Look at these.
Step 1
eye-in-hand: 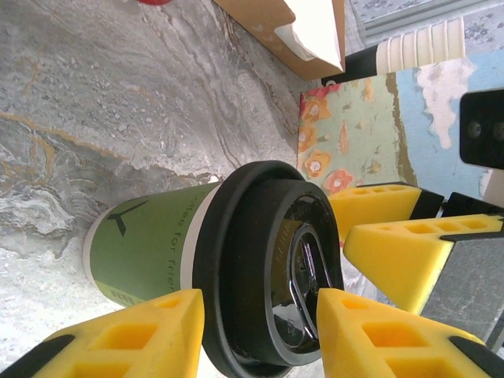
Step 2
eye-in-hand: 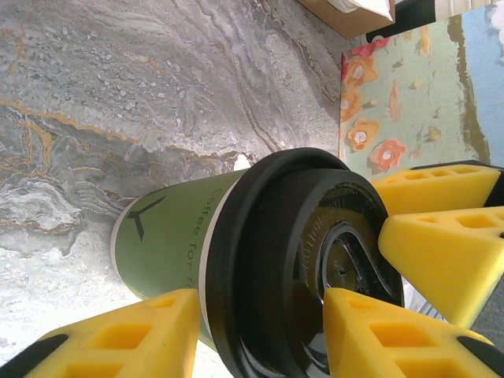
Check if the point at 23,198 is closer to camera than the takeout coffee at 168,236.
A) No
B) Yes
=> A
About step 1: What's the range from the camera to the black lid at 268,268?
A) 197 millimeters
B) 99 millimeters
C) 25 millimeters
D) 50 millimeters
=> B
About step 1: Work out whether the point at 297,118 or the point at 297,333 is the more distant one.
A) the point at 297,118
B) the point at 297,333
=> A
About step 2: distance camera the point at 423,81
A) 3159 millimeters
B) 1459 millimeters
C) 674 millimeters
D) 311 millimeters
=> D
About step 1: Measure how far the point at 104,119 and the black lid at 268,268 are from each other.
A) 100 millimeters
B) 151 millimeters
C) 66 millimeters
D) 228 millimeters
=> B
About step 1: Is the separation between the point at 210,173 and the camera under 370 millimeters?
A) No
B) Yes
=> B
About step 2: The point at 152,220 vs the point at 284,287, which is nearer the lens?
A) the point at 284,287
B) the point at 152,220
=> A
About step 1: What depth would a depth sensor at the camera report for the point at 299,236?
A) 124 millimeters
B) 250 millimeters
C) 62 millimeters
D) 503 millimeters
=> A
